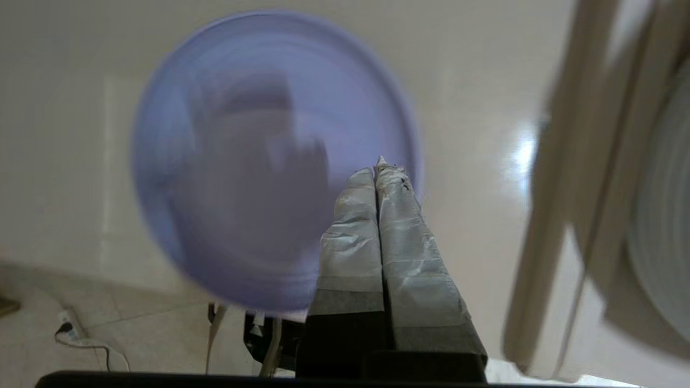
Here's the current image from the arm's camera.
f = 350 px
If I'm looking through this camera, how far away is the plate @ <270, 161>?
approx. 245 millimeters
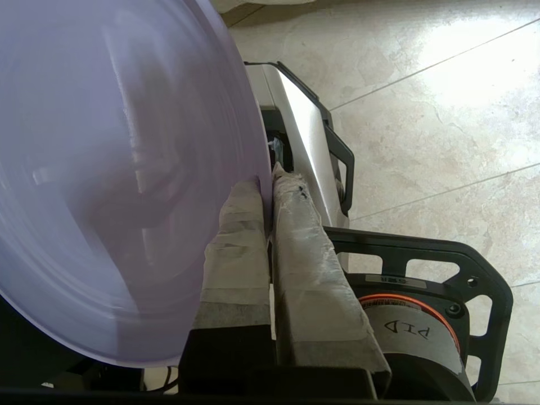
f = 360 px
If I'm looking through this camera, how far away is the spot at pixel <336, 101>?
approx. 1007 millimeters
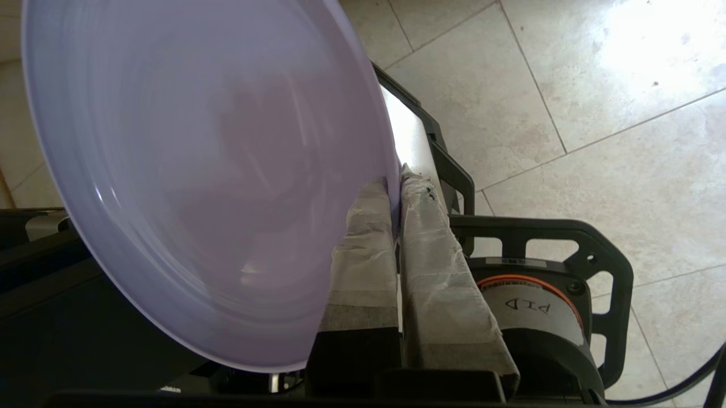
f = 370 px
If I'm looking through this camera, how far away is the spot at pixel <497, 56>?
approx. 707 millimeters
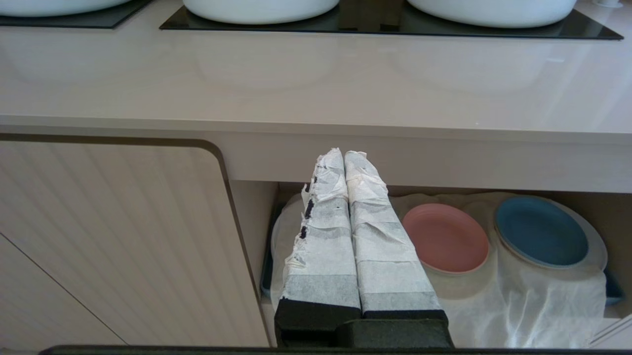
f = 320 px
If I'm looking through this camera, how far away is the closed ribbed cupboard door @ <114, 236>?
approx. 522 millimeters
